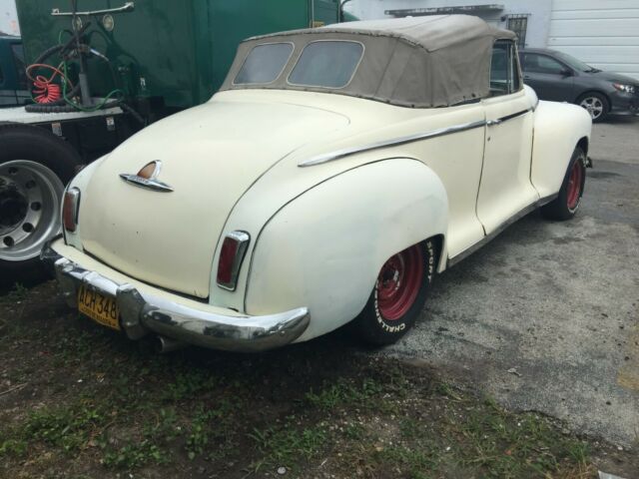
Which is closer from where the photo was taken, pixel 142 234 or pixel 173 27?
pixel 142 234

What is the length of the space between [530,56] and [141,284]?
478 inches

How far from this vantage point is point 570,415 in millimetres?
2703

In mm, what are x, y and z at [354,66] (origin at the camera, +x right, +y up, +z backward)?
(225, 1099, -3508)

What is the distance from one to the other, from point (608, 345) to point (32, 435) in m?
3.16

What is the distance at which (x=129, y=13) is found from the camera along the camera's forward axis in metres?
4.81

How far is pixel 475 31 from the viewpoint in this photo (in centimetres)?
397

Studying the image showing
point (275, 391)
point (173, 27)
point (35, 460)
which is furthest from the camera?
point (173, 27)

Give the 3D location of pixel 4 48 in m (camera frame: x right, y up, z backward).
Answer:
(-3.29, 2.00, -5.78)

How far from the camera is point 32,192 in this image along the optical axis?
3986 millimetres

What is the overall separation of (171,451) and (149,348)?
0.86 meters

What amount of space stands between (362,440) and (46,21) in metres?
5.08

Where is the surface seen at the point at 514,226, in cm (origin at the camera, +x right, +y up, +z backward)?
(193, 13, -548)

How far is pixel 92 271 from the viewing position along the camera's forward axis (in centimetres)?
277

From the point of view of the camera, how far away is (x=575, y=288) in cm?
409

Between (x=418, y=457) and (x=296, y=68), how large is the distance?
2.57 meters

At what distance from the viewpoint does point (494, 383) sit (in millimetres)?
2945

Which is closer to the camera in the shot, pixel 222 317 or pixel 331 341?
pixel 222 317

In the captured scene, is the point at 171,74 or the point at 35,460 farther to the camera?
the point at 171,74

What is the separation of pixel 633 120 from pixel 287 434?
1328cm

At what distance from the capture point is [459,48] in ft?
12.3

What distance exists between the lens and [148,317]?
2488mm

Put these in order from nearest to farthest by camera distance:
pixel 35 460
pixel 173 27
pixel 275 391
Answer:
1. pixel 35 460
2. pixel 275 391
3. pixel 173 27
